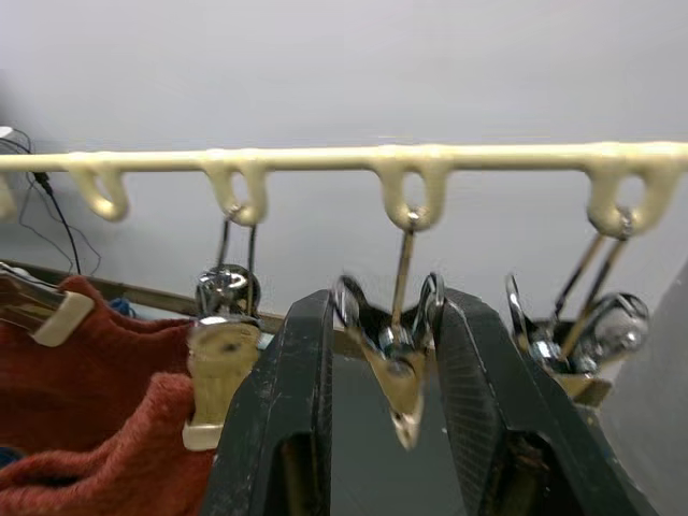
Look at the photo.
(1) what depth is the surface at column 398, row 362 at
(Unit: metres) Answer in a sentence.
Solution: The surface at column 398, row 362 is at a depth of 0.107 metres.
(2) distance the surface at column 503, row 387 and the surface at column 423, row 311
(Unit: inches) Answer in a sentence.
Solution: From the surface at column 503, row 387 to the surface at column 423, row 311 it is 1.4 inches.
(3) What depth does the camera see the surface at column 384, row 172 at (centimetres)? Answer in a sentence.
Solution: The surface at column 384, row 172 lies at roughly 9.9 centimetres from the camera.
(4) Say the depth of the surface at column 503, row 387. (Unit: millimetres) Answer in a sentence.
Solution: Along the camera's viewing axis, the surface at column 503, row 387 is 66 millimetres out.
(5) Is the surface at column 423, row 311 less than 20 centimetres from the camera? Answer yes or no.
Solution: yes
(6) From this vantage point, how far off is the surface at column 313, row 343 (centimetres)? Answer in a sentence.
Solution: The depth of the surface at column 313, row 343 is 7.5 centimetres.
